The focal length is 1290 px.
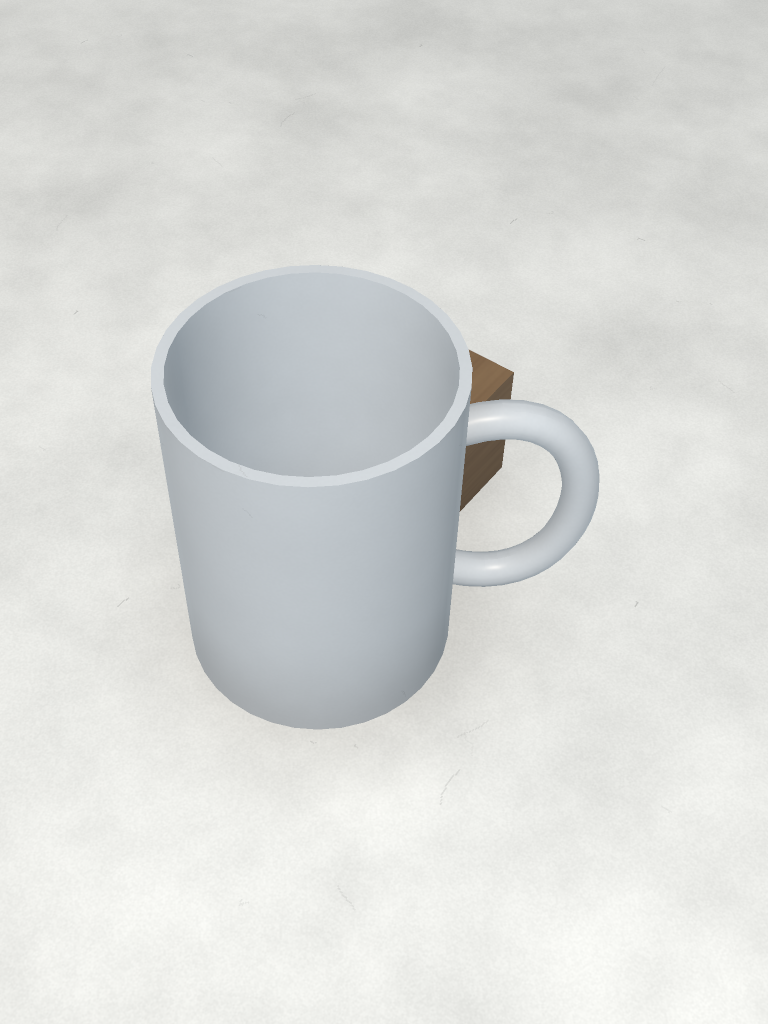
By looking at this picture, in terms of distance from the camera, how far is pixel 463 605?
0.389 meters

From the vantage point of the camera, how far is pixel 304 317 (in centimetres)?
34.2

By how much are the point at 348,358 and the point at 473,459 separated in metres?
0.066

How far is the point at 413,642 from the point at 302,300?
0.095 m

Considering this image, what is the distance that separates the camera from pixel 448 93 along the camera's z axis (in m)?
0.571

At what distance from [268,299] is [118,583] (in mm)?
109

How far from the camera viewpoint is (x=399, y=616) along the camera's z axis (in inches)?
13.07

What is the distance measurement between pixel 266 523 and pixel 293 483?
0.051 feet

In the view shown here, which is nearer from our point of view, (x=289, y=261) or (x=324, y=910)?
(x=324, y=910)

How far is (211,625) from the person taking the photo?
343 millimetres

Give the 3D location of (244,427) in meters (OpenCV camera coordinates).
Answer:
(-0.039, -0.024, 0.363)

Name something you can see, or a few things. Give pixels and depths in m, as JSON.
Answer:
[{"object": "mug", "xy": [348, 549], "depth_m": 0.302}]

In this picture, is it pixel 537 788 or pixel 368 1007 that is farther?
pixel 537 788

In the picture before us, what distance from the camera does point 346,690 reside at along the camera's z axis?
1.139 feet

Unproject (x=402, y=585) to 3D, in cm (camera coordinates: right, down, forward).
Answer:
(0.5, 1.8, 32.2)

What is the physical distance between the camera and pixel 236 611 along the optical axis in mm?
327

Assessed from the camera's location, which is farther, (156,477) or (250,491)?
(156,477)

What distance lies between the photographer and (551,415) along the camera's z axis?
1.050ft
